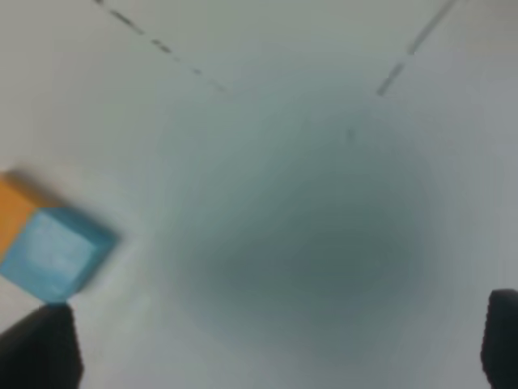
| the orange cube at x=14, y=215 offset from fingertips along pointing direction (centimeters) | 15.4 |
| fingertip distance (the cyan cube at x=53, y=256) (centimeters) | 19.5 |
| TCP lateral offset to the orange cube at x=14, y=215 (centimeters; positive means left) | 13.4 |
